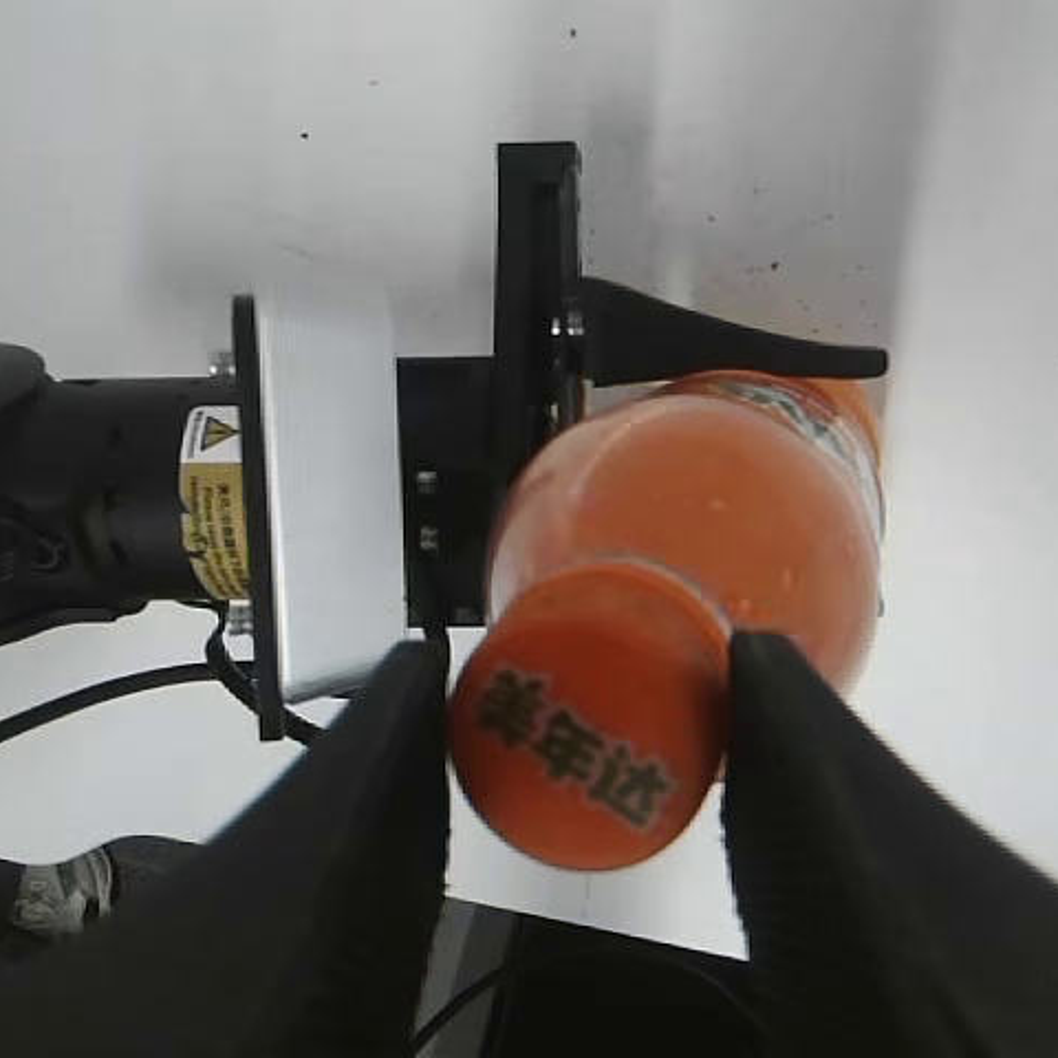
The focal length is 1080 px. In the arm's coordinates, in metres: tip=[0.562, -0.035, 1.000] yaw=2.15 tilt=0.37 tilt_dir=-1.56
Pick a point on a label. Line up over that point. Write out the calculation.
Label: at (210, 452)
Where the gripper would land: (590, 714)
Offset right in the image: about -0.109 m
Offset up in the image: about 0.008 m
Image right, in the arm's axes = (cos(yaw), sin(yaw)) = (cos(2.15), sin(2.15)) = (-0.547, 0.837)
Image up, in the arm's axes = (-sin(yaw), cos(yaw)) = (-0.837, -0.547)
Move = offset right * image right + offset up * image up = -0.109 * (-0.547, 0.837) + 0.008 * (-0.837, -0.547) = (0.053, -0.096) m
Goal = tip + move = (0.562, -0.035) + (0.053, -0.096) = (0.615, -0.131) m
Length of the move = sqrt(0.053^2 + (-0.096)^2) = 0.110 m
Lined up to begin with (within 0.02 m)? 0.110 >= 0.02, so no
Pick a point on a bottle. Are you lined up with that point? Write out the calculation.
Bottle: at (710, 508)
Where the gripper would land: (590, 714)
Offset right in the image: about 0.009 m
Offset up in the image: about 0.019 m
Image right, in the arm's axes = (cos(yaw), sin(yaw)) = (cos(2.15), sin(2.15)) = (-0.547, 0.837)
Image up, in the arm's axes = (-sin(yaw), cos(yaw)) = (-0.837, -0.547)
Move = offset right * image right + offset up * image up = 0.009 * (-0.547, 0.837) + 0.019 * (-0.837, -0.547) = (-0.021, -0.003) m
Goal = tip + move = (0.562, -0.035) + (-0.021, -0.003) = (0.541, -0.038) m
Length of the move = sqrt((-0.021)^2 + (-0.003)^2) = 0.021 m
Lined up (within 0.02 m)? 0.021 >= 0.02, so no
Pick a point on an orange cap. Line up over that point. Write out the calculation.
Orange cap: at (587, 715)
Where the gripper would land: (590, 714)
Offset right in the image: about 0.004 m
Offset up in the image: about 0.007 m
Image right, in the arm's axes = (cos(yaw), sin(yaw)) = (cos(2.15), sin(2.15)) = (-0.547, 0.837)
Image up, in the arm's axes = (-sin(yaw), cos(yaw)) = (-0.837, -0.547)
Move = offset right * image right + offset up * image up = 0.004 * (-0.547, 0.837) + 0.007 * (-0.837, -0.547) = (-0.008, 0.000) m
Goal = tip + move = (0.562, -0.035) + (-0.008, 0.000) = (0.554, -0.035) m
Length of the move = sqrt((-0.008)^2 + 0.000^2) = 0.008 m
Lined up to begin with (within 0.02 m)? 0.008 < 0.02, so yes
